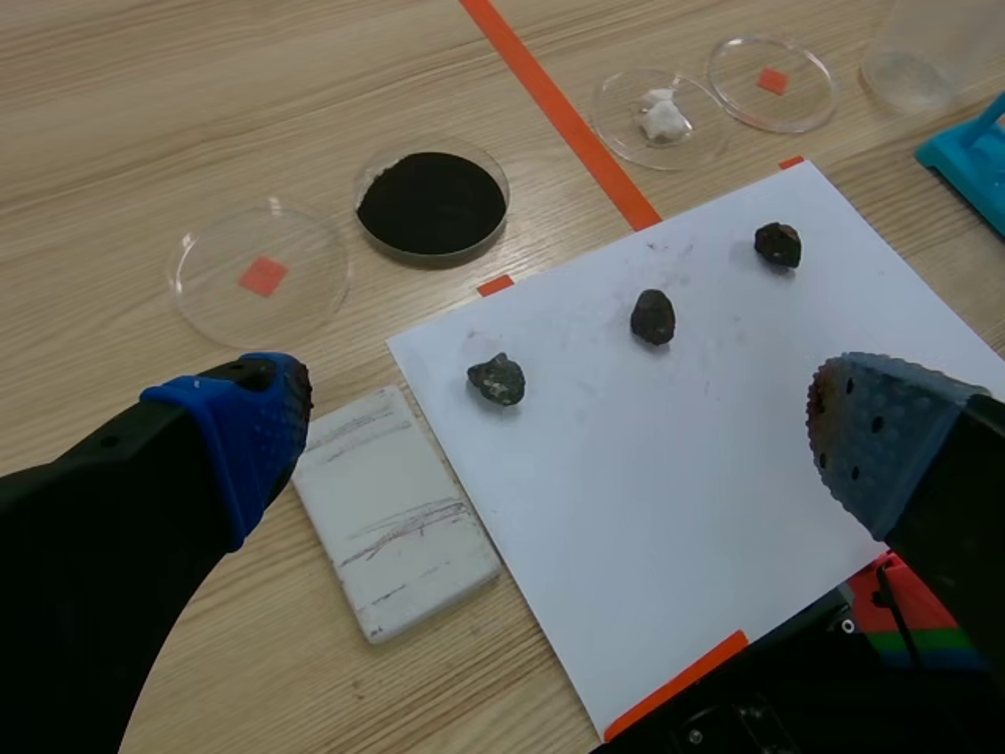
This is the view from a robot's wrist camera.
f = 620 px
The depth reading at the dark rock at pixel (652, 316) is 32.0 centimetres.
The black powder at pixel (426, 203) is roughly 8.3 centimetres across.
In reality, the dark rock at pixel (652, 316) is 2.2 centimetres wide.
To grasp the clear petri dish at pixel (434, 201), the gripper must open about 9.0 centimetres.
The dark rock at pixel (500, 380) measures 2.2 centimetres across.
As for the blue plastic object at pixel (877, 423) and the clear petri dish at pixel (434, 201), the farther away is the clear petri dish.
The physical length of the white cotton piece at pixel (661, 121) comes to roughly 3.7 centimetres.
